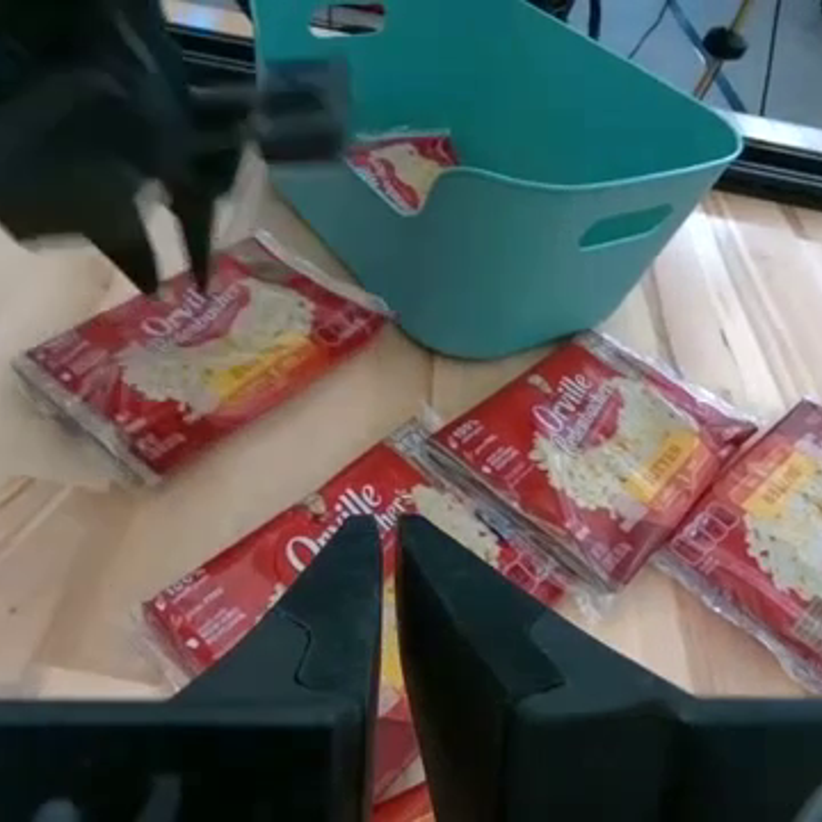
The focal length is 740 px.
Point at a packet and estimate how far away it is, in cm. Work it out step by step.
Location: (594, 446)
Edge pixels: (513, 379), (683, 515)
Size in pixels = √((683 - 513)² + (515 - 379)²) = 218 px
Actual size ≈ 10.2 cm
Distance from the camera = focal length · actual size / size in pixels = 740 · 10.2 / 218 = 34.6 cm
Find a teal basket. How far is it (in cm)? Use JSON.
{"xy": [594, 151], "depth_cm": 46.8}
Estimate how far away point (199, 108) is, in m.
0.28
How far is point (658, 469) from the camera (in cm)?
35.1
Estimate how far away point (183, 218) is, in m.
0.32
